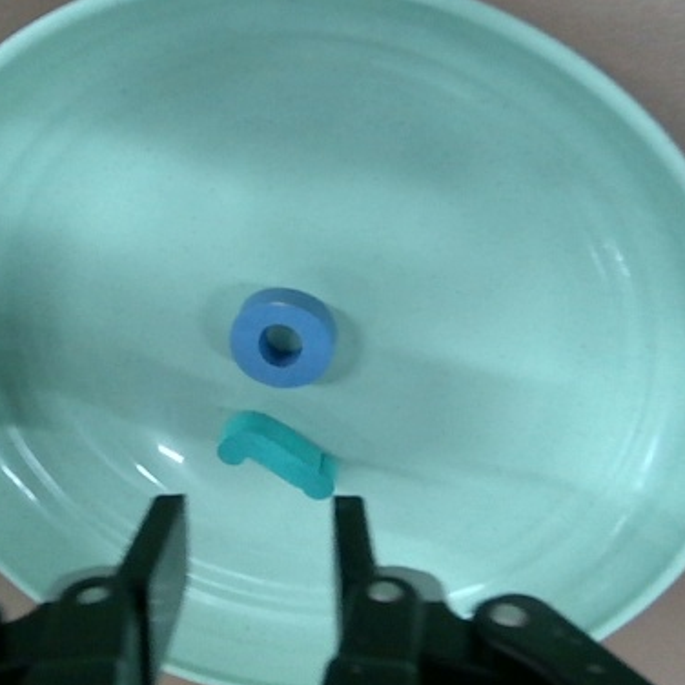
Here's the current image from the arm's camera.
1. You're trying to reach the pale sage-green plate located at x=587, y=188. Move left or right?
right
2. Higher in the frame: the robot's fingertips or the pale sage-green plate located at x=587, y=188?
the pale sage-green plate located at x=587, y=188
